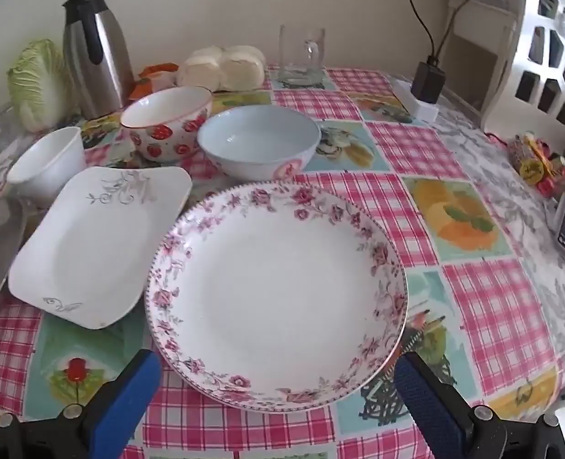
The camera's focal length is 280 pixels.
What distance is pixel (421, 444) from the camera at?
Around 12.8 cm
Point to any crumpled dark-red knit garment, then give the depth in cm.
Not in this picture
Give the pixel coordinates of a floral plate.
(277, 290)
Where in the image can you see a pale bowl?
(259, 141)
